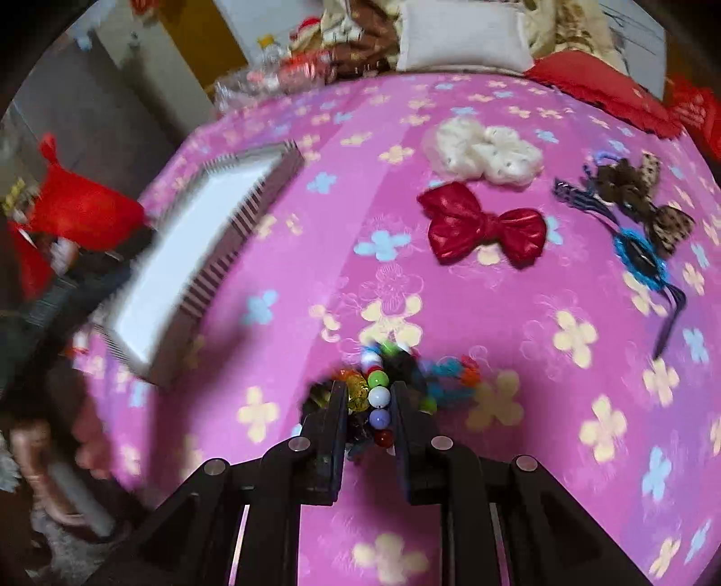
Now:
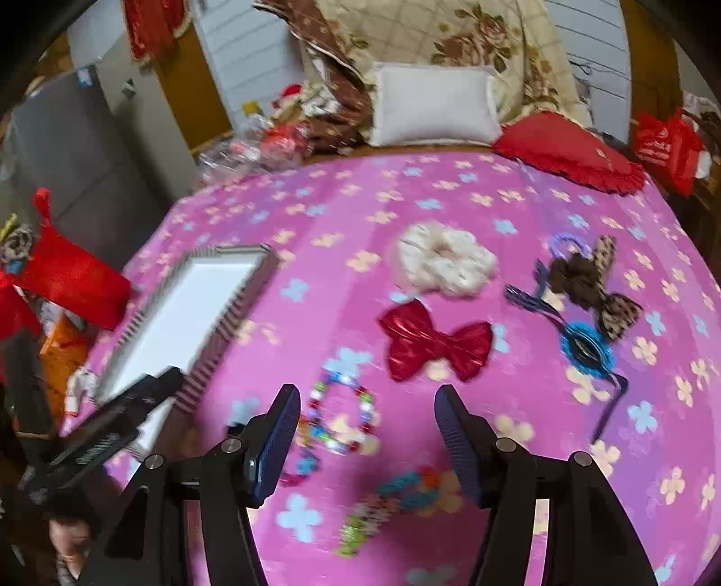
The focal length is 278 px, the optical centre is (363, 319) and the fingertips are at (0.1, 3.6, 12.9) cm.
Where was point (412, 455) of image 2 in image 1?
[461, 346]
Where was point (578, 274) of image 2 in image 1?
[627, 182]
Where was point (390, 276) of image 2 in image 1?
[428, 165]
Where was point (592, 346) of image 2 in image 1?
[648, 253]
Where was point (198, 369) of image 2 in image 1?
[210, 267]
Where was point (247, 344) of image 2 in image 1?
[267, 238]
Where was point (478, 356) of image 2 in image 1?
[535, 239]
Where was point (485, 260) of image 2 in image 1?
[532, 155]
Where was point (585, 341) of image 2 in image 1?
[641, 247]
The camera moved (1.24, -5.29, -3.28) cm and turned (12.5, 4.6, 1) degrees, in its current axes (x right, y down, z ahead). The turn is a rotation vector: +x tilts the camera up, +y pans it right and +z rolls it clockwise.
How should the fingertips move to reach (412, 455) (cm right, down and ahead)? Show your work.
Same point in image 1: (461, 346)
Lens distortion: too large to triangulate
Depth ≈ 20.1 cm
Right of the camera ≈ 4.0 cm
Down from the camera ≈ 10.8 cm
Offset = (right, down, depth) - fingertips = (4.0, 10.8, 20.1) - (0.1, 3.6, 12.9) = (3.9, 7.2, 7.2) cm
Between the fingers? no
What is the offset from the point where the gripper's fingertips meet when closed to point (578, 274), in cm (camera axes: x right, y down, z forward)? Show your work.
Same point in image 1: (627, 182)
Lens distortion: too large to triangulate
Depth ≈ 23.3 cm
Right of the camera ≈ 23.5 cm
Down from the camera ≈ -5.0 cm
Offset = (right, down, depth) - fingertips = (23.5, -5.0, 23.3) - (0.1, 3.6, 12.9) = (23.4, -8.6, 10.4) cm
Between the fingers? no
